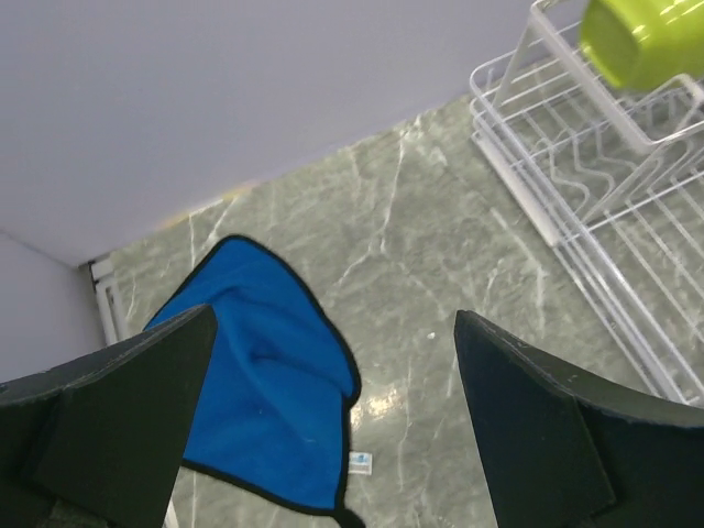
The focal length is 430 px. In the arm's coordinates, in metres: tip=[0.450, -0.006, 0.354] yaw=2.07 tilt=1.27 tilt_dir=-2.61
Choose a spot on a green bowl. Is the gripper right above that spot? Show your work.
Green bowl: at (644, 37)
Going straight down, the gripper lands at: (383, 403)
Gap right in the image ≈ 0.184 m
Gap up in the image ≈ 0.199 m
Image right, in the arm's axes = (cos(yaw), sin(yaw)) = (cos(2.07), sin(2.07)) = (-0.479, 0.878)
Image up, in the arm's axes = (-sin(yaw), cos(yaw)) = (-0.878, -0.479)
Move = gap right · image right + gap up · image up = 0.184 · (-0.479, 0.878) + 0.199 · (-0.878, -0.479) = (-0.263, 0.066) m
Target = tip + move = (0.450, -0.006) + (-0.263, 0.066) = (0.187, 0.060) m
Distance to move = √((-0.263)² + 0.066²) = 0.271 m
Lined up (within 0.02 m)? 0.271 ≥ 0.02, so no
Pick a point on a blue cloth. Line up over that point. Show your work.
Blue cloth: at (264, 375)
Going straight down, the gripper lands at: (383, 403)
Gap right in the image ≈ -0.119 m
Gap up in the image ≈ 0.024 m
Image right, in the arm's axes = (cos(yaw), sin(yaw)) = (cos(2.07), sin(2.07)) = (-0.479, 0.878)
Image up, in the arm's axes = (-sin(yaw), cos(yaw)) = (-0.878, -0.479)
Move = gap right · image right + gap up · image up = -0.119 · (-0.479, 0.878) + 0.024 · (-0.878, -0.479) = (0.036, -0.116) m
Target = tip + move = (0.450, -0.006) + (0.036, -0.116) = (0.486, -0.122) m
Distance to move = √(0.036² + (-0.116)²) = 0.121 m
Lined up before moving (within 0.02 m)? 0.121 ≥ 0.02, so no
